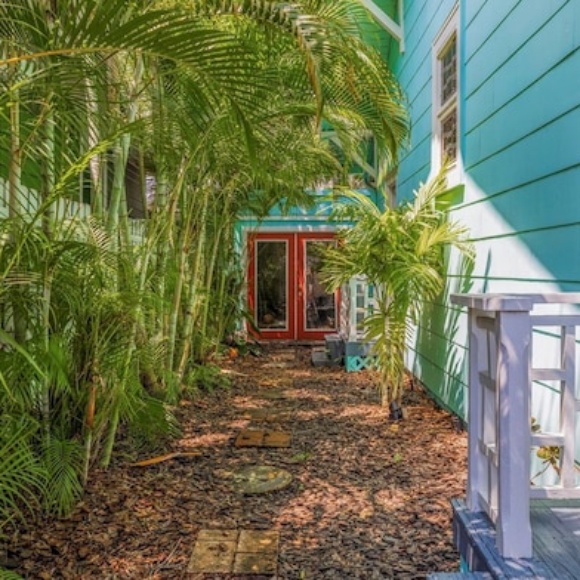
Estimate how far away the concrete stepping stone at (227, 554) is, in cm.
239.8
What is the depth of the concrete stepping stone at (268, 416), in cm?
466.8
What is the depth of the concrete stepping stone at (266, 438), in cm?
398.6
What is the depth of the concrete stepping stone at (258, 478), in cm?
323.6
